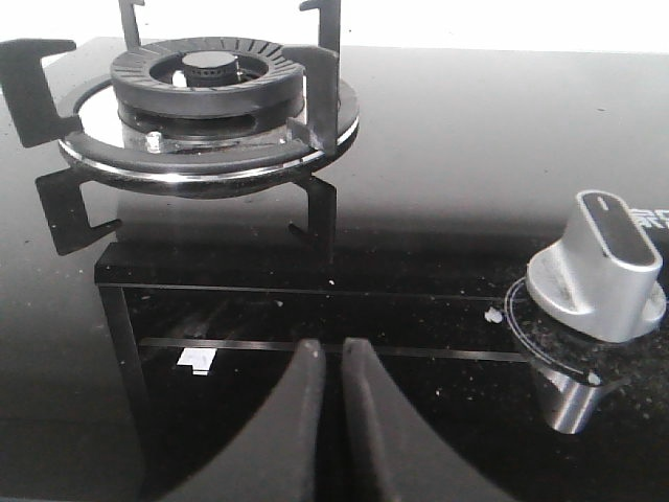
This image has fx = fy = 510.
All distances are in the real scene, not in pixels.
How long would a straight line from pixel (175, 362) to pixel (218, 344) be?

approx. 1.5 cm

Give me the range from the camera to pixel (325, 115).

approx. 25.7 cm

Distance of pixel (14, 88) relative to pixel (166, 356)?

approx. 17.0 cm

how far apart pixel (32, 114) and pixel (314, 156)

approx. 14.4 cm

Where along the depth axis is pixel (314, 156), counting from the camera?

approx. 27.8 cm

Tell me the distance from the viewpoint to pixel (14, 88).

approx. 25.2 cm

